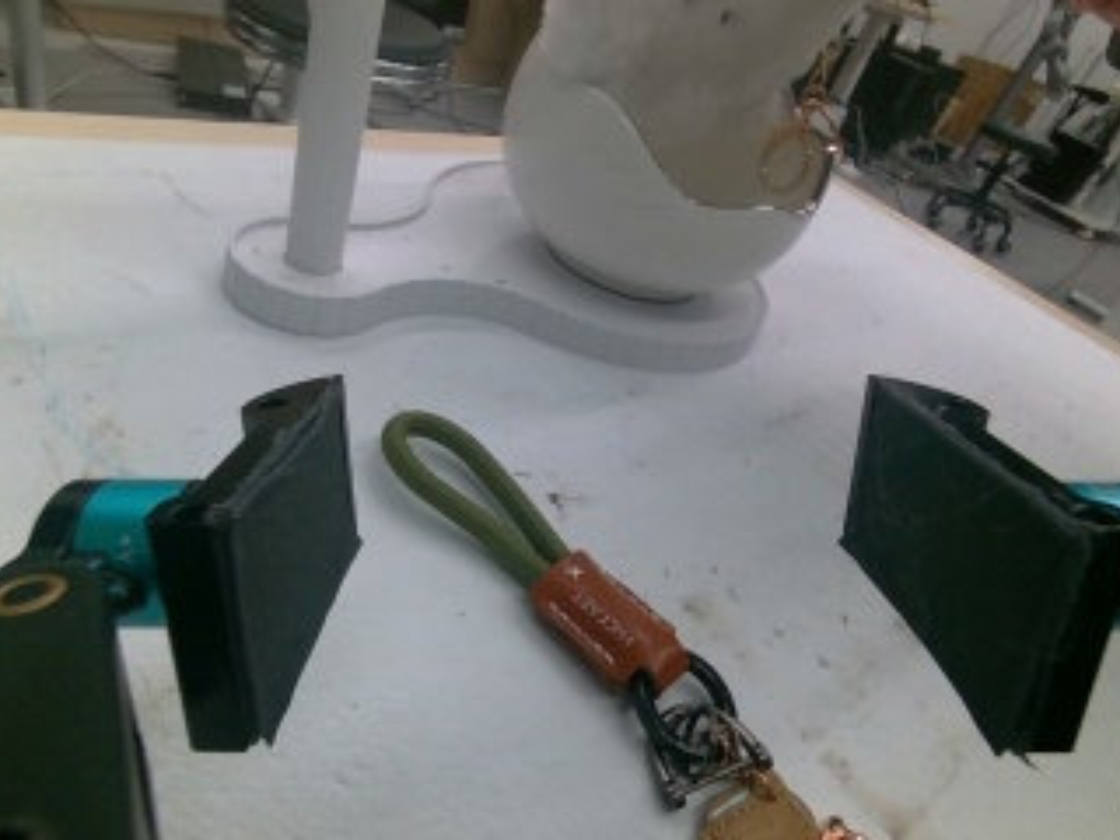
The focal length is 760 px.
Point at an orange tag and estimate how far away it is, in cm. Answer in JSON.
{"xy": [624, 638], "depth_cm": 17.8}
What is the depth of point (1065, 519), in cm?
7.2
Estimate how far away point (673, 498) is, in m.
0.247
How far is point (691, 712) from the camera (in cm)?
17.5
